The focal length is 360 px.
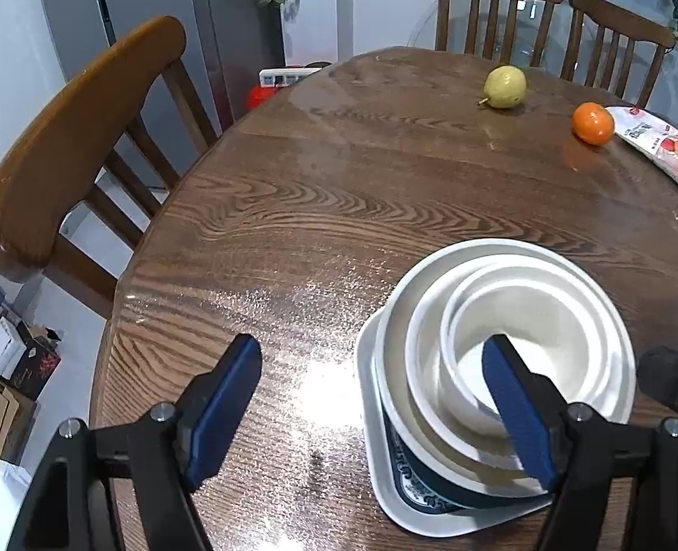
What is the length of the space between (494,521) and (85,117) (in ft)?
1.589

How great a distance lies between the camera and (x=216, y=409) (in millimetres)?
81

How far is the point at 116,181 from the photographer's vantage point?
37.3 centimetres

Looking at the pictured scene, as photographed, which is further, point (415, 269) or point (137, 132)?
point (137, 132)

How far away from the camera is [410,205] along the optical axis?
307 mm

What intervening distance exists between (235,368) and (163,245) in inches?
9.73

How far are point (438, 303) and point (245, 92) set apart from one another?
49.90 inches

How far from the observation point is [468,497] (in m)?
0.135

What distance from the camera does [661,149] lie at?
0.308 metres

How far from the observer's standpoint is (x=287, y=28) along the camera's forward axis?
44.48 inches

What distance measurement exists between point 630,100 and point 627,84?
73mm

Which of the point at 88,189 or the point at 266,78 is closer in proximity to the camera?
the point at 88,189

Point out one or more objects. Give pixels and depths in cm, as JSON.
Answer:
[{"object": "orange", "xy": [593, 123], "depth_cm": 32.8}, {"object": "white plate", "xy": [433, 521], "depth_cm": 15.5}, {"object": "tabletop", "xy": [317, 192], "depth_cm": 32.3}, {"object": "pear", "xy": [504, 86], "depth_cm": 36.7}]

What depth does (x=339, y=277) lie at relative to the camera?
0.882ft

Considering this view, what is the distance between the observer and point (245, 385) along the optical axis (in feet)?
0.331

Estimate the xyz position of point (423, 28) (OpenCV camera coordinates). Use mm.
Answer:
(311, -961, 1118)

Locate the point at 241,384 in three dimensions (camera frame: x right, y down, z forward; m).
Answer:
(-0.029, 0.032, 0.098)

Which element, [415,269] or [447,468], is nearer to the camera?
[447,468]
